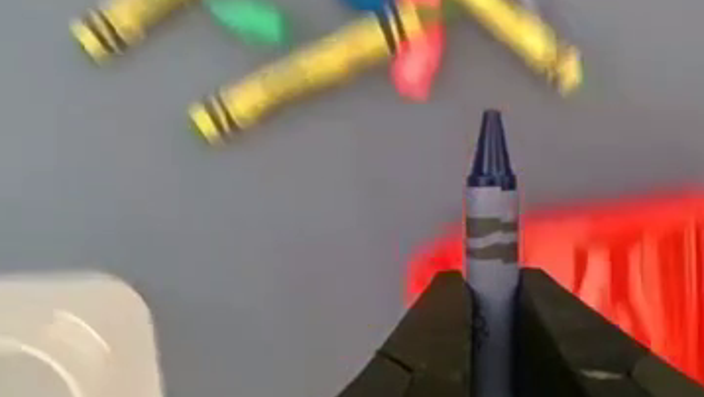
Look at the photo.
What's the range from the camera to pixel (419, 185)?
about 8.5 inches
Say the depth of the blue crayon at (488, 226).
about 3.8 inches
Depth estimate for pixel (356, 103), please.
about 8.3 inches
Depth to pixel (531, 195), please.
about 8.4 inches
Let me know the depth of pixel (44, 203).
about 8.9 inches
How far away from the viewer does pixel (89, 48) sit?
about 8.0 inches
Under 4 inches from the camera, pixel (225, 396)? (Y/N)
N
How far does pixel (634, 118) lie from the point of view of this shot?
about 8.1 inches
